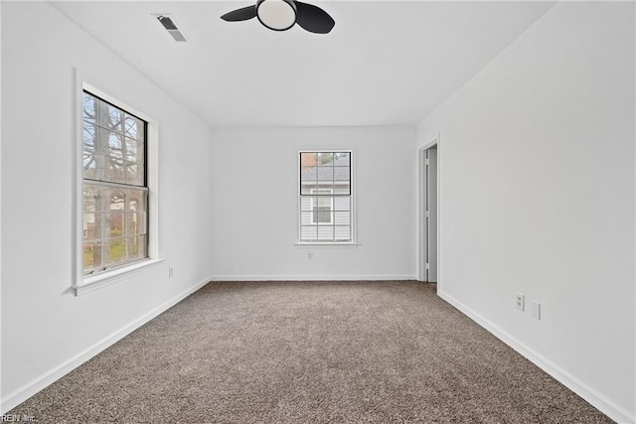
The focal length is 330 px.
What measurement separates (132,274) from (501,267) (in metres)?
3.36

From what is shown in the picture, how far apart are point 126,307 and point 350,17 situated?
3074mm

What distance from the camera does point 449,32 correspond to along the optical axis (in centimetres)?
252

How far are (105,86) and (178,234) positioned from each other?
193 cm

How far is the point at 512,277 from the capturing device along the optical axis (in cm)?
270

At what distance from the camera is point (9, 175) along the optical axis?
6.26ft

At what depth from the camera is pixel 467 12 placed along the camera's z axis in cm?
226

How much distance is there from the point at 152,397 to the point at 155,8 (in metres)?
2.50

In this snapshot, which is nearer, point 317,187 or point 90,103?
point 90,103

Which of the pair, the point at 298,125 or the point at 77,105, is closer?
the point at 77,105

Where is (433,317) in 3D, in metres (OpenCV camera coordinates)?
(1.21, 1.10, 3.46)

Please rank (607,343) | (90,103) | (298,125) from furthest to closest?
(298,125), (90,103), (607,343)

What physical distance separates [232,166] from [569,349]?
15.3ft

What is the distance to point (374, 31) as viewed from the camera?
8.21 feet

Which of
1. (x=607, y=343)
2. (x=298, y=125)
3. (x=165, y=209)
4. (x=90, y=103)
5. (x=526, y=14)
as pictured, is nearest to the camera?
(x=607, y=343)

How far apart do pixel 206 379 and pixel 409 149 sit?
4.35 m

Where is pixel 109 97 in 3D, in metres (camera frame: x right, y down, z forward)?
(-1.79, -0.98, 2.86)

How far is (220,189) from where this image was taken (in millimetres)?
5344

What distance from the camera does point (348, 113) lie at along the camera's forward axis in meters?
4.59

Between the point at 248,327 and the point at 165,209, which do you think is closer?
the point at 248,327

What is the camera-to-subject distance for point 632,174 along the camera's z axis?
169cm

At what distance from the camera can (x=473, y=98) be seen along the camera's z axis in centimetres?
335

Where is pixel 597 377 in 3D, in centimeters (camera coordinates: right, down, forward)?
(160, 95, 190)
